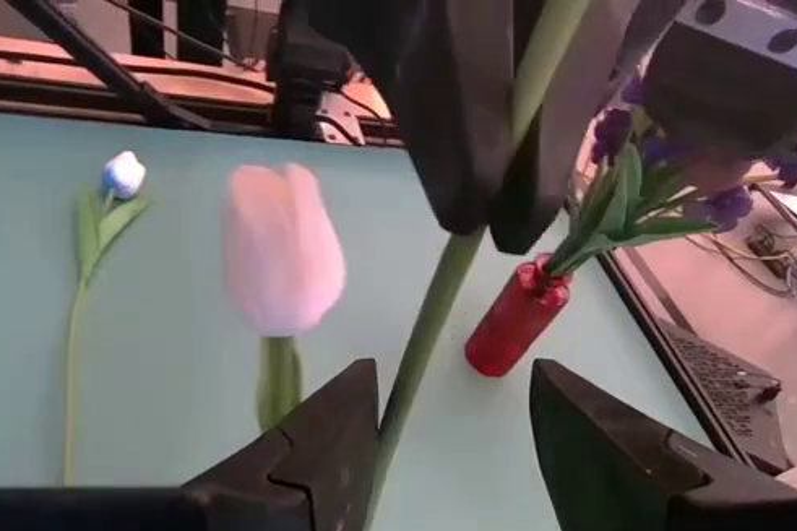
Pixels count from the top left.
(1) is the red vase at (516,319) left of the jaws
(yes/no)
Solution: no
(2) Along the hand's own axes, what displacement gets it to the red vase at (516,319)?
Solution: 3.3 inches right; 5.0 inches down; 13.0 inches forward
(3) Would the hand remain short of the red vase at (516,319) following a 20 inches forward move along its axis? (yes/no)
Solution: no
